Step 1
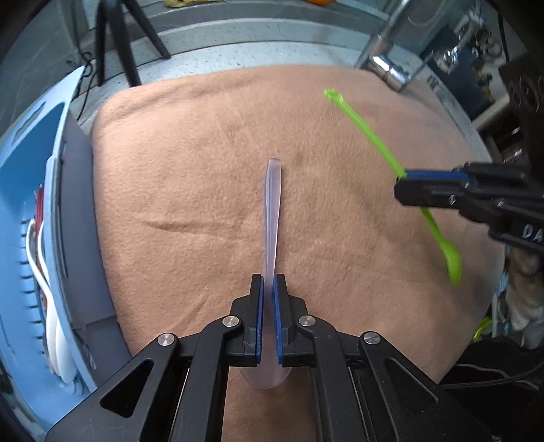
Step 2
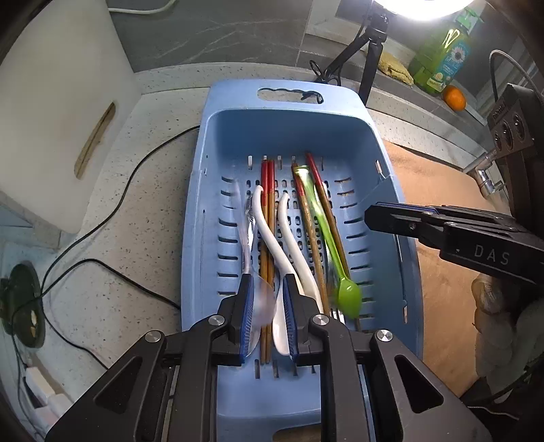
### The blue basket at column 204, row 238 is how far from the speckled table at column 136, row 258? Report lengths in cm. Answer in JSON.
{"answer_cm": 10.8}

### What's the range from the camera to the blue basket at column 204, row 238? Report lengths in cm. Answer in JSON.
{"answer_cm": 15.2}

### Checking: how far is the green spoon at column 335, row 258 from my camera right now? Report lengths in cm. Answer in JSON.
{"answer_cm": 20.5}

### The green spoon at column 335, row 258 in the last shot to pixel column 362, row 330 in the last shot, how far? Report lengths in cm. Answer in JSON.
{"answer_cm": 8.5}

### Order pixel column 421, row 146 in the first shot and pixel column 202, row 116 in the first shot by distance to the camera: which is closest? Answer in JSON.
{"answer": "pixel column 202, row 116 in the first shot"}

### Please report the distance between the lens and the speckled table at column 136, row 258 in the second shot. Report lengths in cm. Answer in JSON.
{"answer_cm": 19.4}

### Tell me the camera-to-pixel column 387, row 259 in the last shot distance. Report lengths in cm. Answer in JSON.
{"answer_cm": 17.1}

